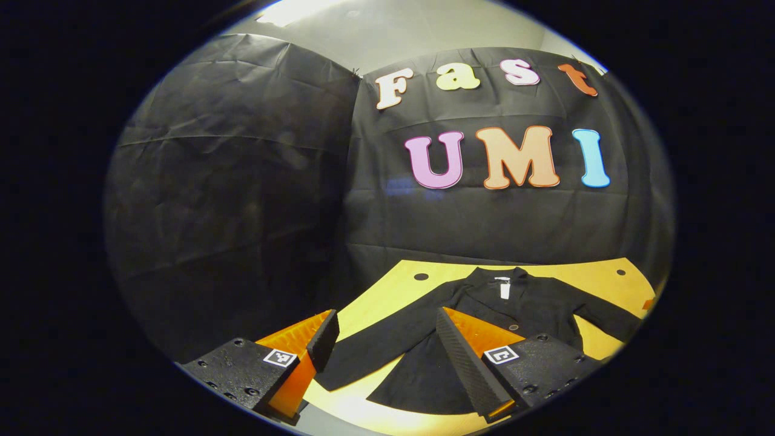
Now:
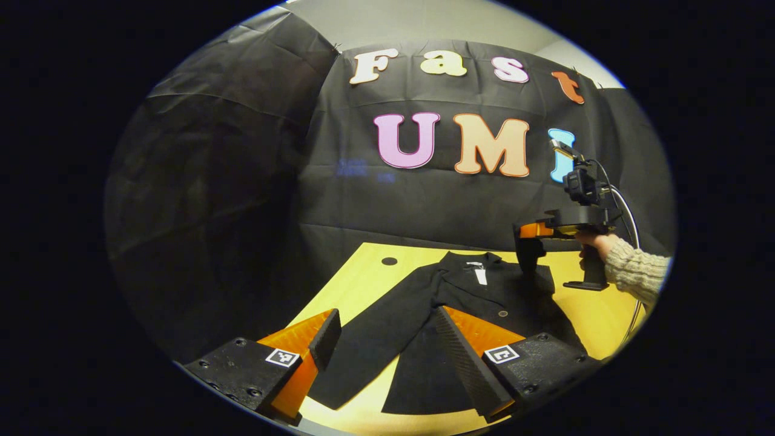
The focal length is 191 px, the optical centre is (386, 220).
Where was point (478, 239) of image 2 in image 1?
[513, 254]
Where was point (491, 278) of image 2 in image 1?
[514, 293]
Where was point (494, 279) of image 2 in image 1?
[516, 293]
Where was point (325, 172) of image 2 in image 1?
[367, 196]
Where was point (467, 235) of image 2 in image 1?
[502, 250]
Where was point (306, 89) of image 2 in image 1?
[337, 120]
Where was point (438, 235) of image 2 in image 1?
[474, 251]
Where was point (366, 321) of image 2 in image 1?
[382, 327]
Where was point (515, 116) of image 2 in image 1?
[536, 122]
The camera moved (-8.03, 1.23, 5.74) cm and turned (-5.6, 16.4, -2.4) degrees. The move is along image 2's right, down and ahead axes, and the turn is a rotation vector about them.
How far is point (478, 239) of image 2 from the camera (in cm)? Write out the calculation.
Same point in image 1: (513, 254)
Lens distortion: too large to triangulate
Estimated depth: about 79.4 cm
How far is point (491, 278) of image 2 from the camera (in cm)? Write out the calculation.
Same point in image 1: (514, 293)
Lens distortion: too large to triangulate
Estimated depth: about 41.7 cm
